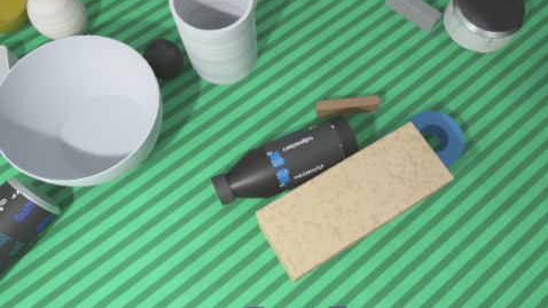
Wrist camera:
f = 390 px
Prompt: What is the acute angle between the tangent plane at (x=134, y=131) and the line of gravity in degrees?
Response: 90

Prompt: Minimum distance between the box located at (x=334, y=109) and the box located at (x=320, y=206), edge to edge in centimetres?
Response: 4.9

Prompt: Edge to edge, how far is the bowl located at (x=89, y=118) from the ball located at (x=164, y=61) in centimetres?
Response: 1.5

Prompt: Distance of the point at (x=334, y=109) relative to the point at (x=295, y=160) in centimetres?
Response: 9.0

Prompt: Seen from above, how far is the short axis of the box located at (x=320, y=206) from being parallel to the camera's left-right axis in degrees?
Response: 62

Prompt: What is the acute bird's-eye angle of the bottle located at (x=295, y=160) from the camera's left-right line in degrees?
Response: 24

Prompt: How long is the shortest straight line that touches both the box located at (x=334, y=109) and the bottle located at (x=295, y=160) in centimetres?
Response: 1.4

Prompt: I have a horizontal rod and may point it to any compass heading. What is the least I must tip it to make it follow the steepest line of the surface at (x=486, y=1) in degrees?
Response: 0

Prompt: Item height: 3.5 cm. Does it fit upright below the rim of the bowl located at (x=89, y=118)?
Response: Yes.

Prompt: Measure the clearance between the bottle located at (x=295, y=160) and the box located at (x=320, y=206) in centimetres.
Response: 0.5

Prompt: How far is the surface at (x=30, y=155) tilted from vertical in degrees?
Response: 22

